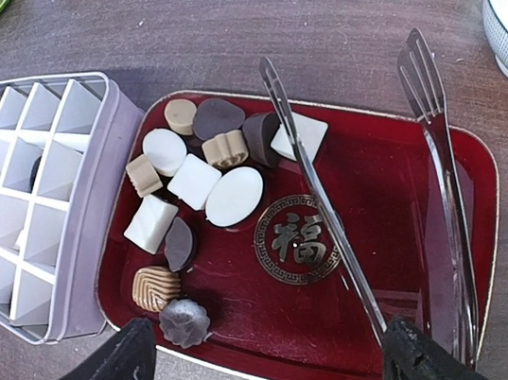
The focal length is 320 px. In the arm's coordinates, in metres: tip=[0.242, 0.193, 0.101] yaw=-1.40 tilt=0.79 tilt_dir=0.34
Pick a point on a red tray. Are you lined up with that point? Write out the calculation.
Red tray: at (289, 324)
Going straight down, the gripper lands at: (292, 311)
Error right in the picture ≈ -0.003 m
Error up in the picture ≈ -0.009 m
Picture right, in the arm's axes = (cos(yaw), sin(yaw)) = (cos(-1.40), sin(-1.40)) = (0.170, -0.985)
Picture up, in the arm's axes = (-sin(yaw), cos(yaw)) = (0.985, 0.170)
Move = error right · picture right + error up · picture up = -0.003 · (0.170, -0.985) + (-0.009) · (0.985, 0.170) = (-0.009, 0.001) m
Goal = tip + move = (0.242, 0.193) + (-0.009, 0.001) = (0.233, 0.194) m
Length of the move = √((-0.009)² + 0.001²) = 0.009 m
Lined up (within 0.02 m)? 0.009 < 0.02, so yes
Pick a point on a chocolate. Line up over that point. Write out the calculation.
Chocolate: at (218, 116)
Going straight down, the gripper lands at: (292, 311)
Error right in the picture ≈ -0.042 m
Error up in the picture ≈ 0.120 m
Picture right, in the arm's axes = (cos(yaw), sin(yaw)) = (cos(-1.40), sin(-1.40)) = (0.170, -0.985)
Picture up, in the arm's axes = (-sin(yaw), cos(yaw)) = (0.985, 0.170)
Move = error right · picture right + error up · picture up = -0.042 · (0.170, -0.985) + 0.120 · (0.985, 0.170) = (0.111, 0.062) m
Goal = tip + move = (0.242, 0.193) + (0.111, 0.062) = (0.353, 0.255) m
Length of the move = √(0.111² + 0.062²) = 0.127 m
Already lined up (within 0.02 m)? 0.127 ≥ 0.02, so no
